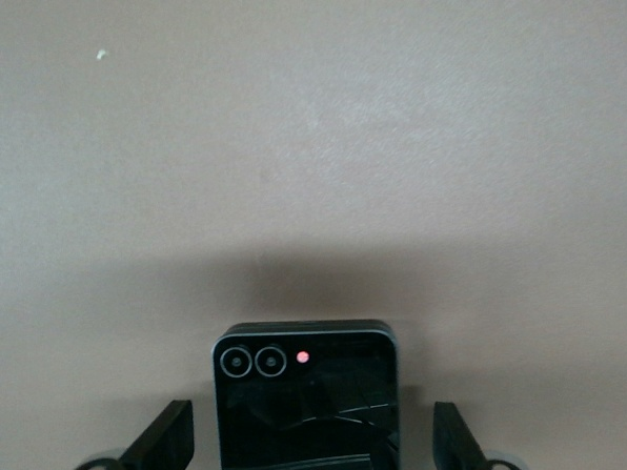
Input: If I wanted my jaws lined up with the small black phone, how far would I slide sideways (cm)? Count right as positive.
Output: -0.2
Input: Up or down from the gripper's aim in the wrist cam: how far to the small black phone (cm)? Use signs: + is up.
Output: +1.2
